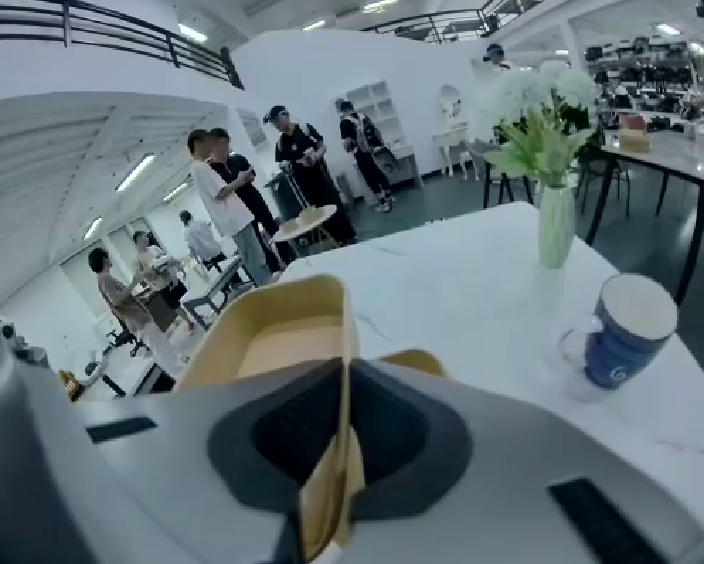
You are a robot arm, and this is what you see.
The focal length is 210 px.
* **larger camera distance the surface at [350, 199] or the surface at [414, 376]:** the surface at [350, 199]
* **Euclidean distance the surface at [438, 123] to the surface at [383, 60]:** 1.39 m
* **pixel of the tabletop:** [461, 294]
